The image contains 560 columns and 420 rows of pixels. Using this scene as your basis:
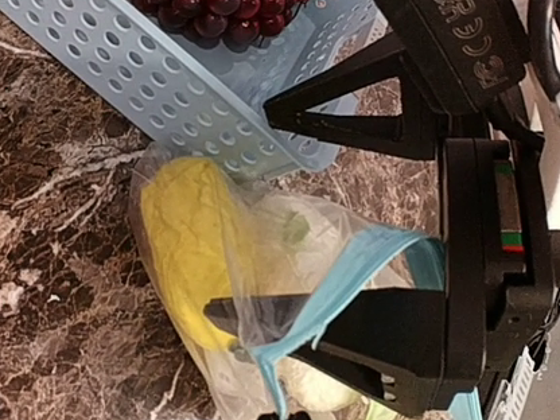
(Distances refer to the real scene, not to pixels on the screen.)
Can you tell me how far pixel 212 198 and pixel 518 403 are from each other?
18.40 inches

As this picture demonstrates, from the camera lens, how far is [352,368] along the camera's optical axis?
0.466 ft

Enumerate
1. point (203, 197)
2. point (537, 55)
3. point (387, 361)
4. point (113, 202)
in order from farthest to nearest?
point (113, 202), point (203, 197), point (387, 361), point (537, 55)

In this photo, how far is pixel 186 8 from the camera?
0.242 m

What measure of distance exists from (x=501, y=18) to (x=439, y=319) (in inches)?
2.63

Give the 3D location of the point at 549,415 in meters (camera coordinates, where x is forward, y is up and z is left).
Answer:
(0.515, -0.284, -0.367)

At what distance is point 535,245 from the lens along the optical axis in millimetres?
105

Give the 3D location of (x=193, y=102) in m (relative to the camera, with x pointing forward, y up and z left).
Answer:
(0.205, 0.049, 0.040)

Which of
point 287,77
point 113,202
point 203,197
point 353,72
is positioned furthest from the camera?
point 287,77

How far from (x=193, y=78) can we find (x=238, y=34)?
104mm

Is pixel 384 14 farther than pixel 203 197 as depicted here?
No

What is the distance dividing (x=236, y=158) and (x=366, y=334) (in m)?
0.141

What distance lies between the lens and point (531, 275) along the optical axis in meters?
0.102

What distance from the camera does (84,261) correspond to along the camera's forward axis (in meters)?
0.220

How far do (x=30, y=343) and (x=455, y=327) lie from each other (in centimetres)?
18.9

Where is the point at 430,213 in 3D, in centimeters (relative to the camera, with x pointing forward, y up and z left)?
(41.9, -0.4, -14.1)

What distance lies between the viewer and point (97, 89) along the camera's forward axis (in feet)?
0.757

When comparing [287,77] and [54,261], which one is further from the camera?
[287,77]

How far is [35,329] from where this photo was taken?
0.645 feet

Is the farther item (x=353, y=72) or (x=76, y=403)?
(x=76, y=403)

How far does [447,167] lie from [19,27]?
0.228 meters

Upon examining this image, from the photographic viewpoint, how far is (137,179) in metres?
0.241

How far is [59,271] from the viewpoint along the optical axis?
21.1 cm
